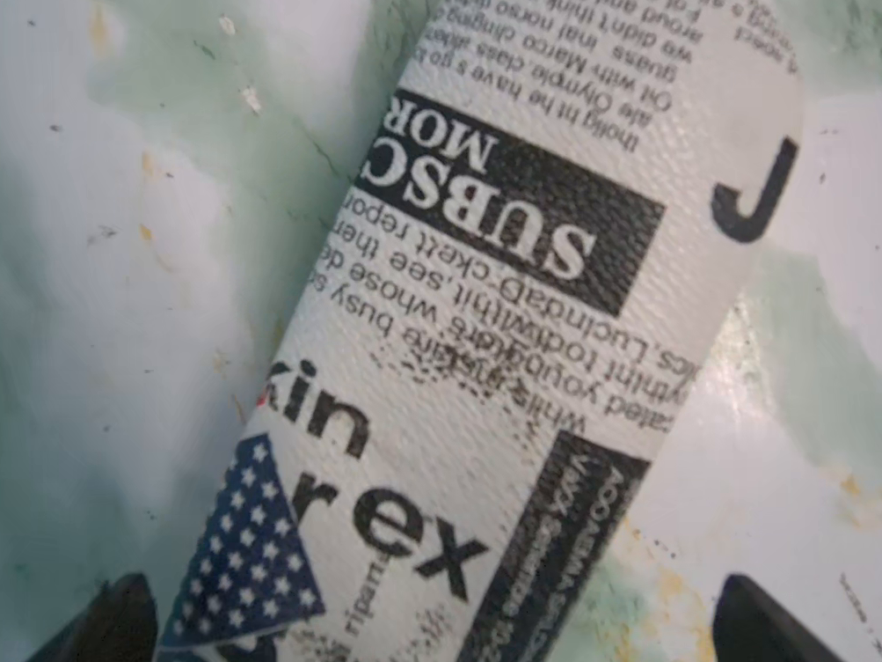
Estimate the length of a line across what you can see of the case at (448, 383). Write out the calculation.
Real size ≈ 5.7 cm
Opposite edges: (295, 310), (646, 478)
Size in pixels = sqrt((646 - 295)^2 + (478 - 310)^2) = 389 px
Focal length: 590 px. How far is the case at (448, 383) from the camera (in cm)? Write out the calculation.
Distance from the camera = focal length * real size / size in pixels = 590 * 5.7 / 389 = 8.6 cm
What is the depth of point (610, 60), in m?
0.082
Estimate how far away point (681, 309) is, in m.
0.084
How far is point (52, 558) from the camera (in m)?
0.125
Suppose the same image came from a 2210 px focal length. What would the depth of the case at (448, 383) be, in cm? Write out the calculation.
Distance from the camera = focal length * real size / size in pixels = 2210 * 5.7 / 389 = 32.4 cm
